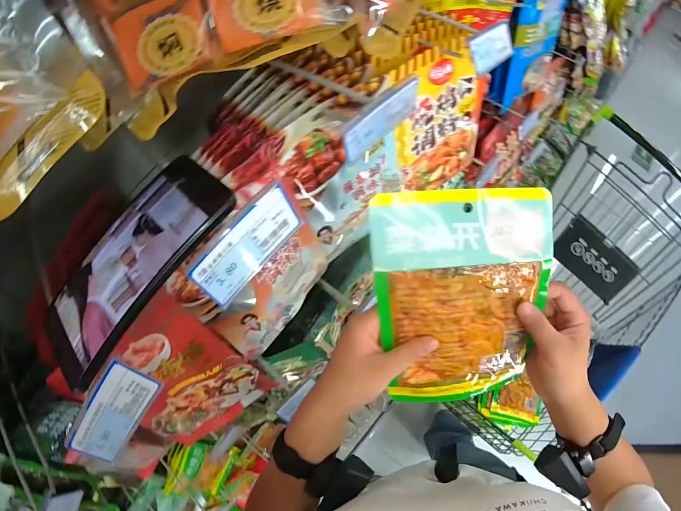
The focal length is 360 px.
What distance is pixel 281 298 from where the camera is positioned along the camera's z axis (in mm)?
386

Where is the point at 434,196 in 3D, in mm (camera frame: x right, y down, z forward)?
(67, -44, 258)

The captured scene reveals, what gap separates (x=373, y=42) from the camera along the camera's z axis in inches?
9.57

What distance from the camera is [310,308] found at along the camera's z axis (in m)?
0.655

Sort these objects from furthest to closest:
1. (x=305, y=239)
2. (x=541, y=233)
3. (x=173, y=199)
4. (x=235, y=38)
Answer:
(x=305, y=239) > (x=541, y=233) > (x=173, y=199) > (x=235, y=38)

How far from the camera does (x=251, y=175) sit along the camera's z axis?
288mm

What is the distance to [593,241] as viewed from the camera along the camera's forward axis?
80.0 centimetres

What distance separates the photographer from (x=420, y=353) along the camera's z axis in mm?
285

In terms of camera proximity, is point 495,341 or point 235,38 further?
point 495,341

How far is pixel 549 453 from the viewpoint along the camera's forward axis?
268 millimetres

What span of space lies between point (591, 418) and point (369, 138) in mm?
322

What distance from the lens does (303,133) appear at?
303 millimetres

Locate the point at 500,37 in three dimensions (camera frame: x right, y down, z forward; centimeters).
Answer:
(15.1, -23.7, 30.5)

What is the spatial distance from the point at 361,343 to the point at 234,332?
14.5 centimetres

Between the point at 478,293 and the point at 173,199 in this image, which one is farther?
the point at 478,293

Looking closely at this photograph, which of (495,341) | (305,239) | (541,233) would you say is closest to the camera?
(541,233)

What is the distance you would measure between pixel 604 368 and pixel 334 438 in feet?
2.092

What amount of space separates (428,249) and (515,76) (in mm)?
498

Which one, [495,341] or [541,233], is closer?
[541,233]

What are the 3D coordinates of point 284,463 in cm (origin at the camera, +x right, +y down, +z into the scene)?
(-6.2, 19.2, 30.1)

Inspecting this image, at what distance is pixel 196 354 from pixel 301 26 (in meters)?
0.277

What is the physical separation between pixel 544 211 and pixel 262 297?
0.271 meters

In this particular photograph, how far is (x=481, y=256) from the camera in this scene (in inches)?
10.34
